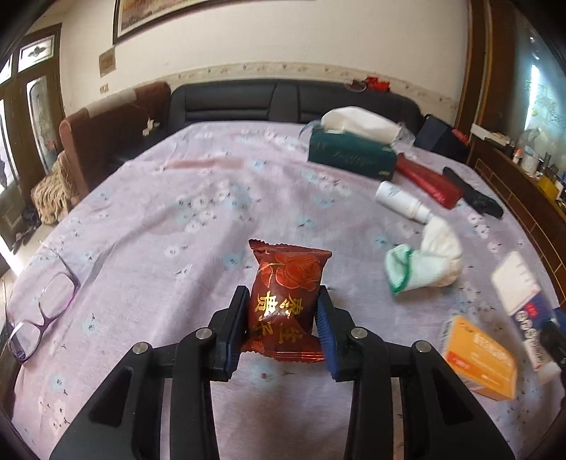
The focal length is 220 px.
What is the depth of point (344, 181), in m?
0.300
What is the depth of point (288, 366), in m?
0.127
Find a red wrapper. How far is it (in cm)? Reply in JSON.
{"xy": [284, 301], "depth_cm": 9.7}
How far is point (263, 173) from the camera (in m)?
0.308
